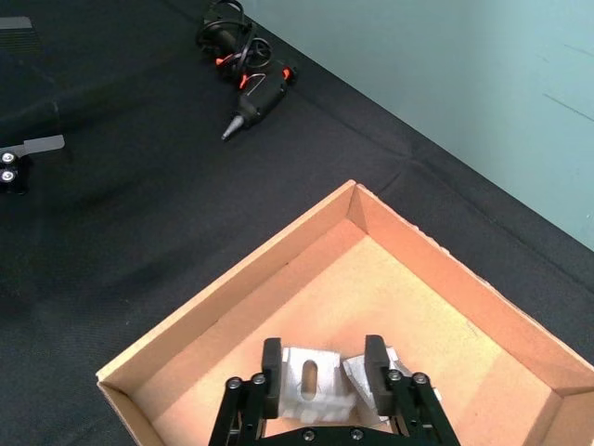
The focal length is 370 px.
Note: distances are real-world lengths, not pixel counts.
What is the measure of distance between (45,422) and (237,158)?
226 millimetres

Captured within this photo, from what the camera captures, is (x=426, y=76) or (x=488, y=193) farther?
(x=426, y=76)

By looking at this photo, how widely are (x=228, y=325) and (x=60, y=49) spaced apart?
1.191 ft

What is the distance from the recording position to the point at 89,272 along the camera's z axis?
254 mm

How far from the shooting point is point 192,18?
44.4 cm

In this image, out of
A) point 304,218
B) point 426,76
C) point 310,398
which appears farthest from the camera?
point 426,76

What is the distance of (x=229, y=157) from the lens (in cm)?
32.4

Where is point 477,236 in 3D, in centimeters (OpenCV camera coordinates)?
(14.8, 1.0, 29.8)

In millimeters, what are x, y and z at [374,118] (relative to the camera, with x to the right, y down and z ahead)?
(79, -106, 368)

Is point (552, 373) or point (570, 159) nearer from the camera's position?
point (552, 373)

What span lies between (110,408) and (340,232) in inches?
7.47

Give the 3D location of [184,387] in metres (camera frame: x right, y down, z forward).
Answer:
(-0.067, 0.098, 0.217)

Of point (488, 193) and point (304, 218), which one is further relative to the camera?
point (488, 193)

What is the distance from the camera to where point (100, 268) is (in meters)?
0.256

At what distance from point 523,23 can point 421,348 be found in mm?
475

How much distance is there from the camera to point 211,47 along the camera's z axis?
37.3cm

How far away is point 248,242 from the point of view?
27.9 centimetres

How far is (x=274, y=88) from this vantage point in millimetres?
354

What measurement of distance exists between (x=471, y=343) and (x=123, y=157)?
0.308 metres

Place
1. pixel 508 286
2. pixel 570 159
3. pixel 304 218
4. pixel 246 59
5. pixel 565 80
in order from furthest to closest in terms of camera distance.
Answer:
pixel 570 159 > pixel 565 80 > pixel 246 59 > pixel 508 286 > pixel 304 218

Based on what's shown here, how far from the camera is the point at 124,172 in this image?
305mm

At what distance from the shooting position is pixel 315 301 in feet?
0.831

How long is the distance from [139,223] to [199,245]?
0.166ft
